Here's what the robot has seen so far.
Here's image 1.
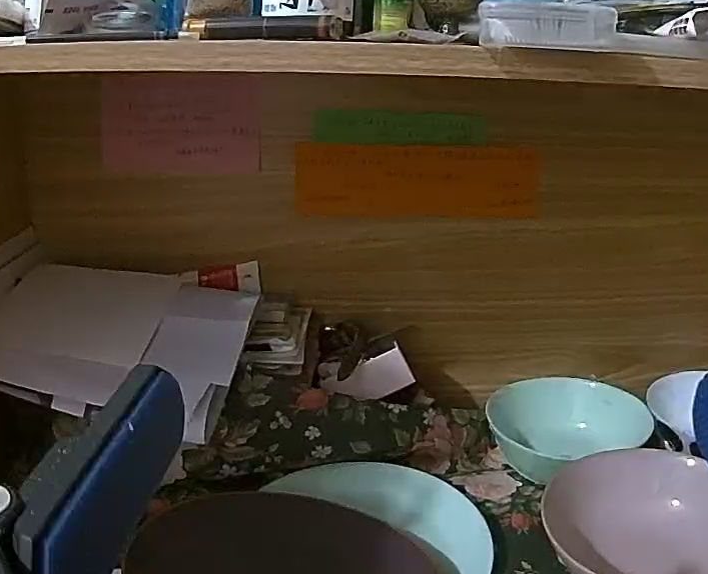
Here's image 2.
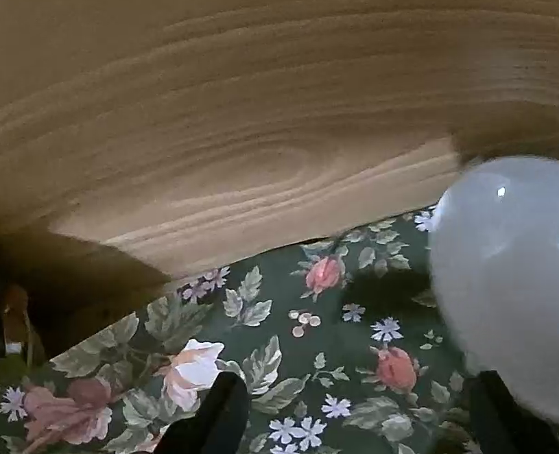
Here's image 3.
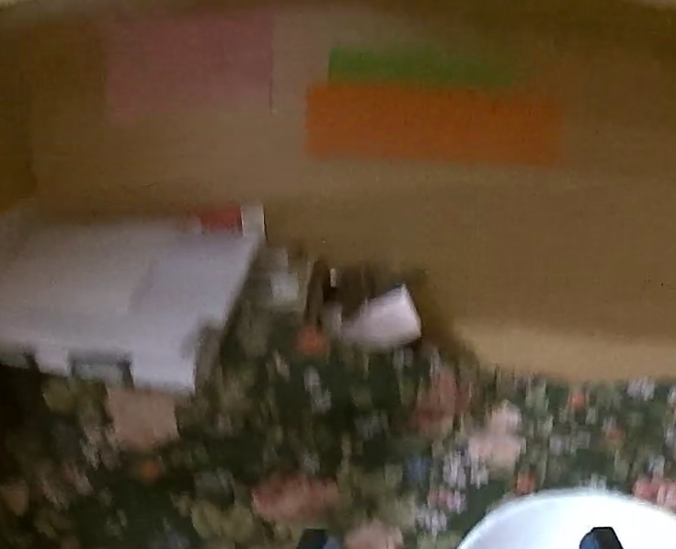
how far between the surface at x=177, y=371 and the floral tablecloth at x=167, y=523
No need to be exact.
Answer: 11 centimetres
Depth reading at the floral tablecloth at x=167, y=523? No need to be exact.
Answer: 34 centimetres
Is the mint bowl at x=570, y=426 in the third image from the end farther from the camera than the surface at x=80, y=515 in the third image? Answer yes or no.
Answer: yes
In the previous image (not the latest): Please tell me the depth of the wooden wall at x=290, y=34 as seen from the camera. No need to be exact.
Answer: 14 centimetres
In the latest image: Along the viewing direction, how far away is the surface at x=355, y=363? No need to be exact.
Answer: 40 centimetres
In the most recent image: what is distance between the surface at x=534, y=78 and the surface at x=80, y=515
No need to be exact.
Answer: 47 centimetres
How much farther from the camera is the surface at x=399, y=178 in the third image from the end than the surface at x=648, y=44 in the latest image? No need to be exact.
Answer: 11 centimetres
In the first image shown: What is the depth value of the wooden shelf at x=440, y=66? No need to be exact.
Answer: 27 centimetres
